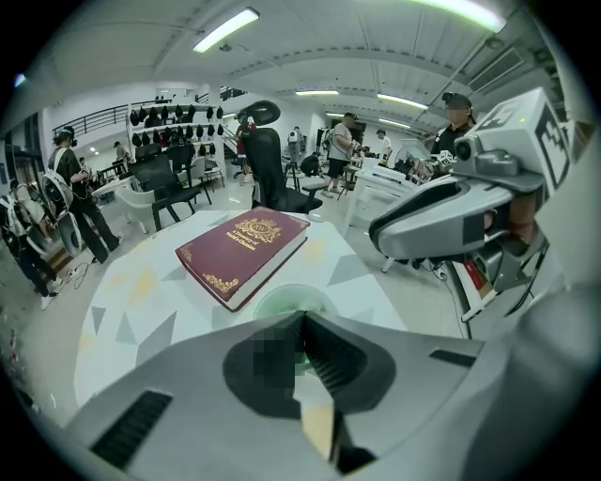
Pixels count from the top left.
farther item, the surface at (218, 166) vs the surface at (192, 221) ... The surface at (218, 166).
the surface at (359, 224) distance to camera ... 1956 millimetres.
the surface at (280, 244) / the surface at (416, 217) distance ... 193 millimetres.
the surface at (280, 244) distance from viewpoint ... 236 millimetres.
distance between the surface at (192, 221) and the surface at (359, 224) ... 2009 millimetres.
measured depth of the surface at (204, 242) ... 217 millimetres.
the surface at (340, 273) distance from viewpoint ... 262 millimetres.
